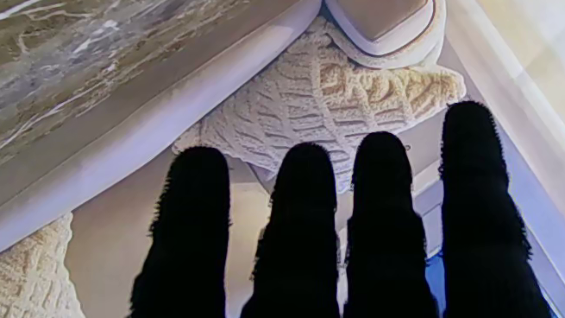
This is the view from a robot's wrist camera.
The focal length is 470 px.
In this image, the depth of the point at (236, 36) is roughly 51 cm.
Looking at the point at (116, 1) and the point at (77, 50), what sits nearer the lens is the point at (116, 1).
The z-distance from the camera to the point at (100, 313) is 54 cm.
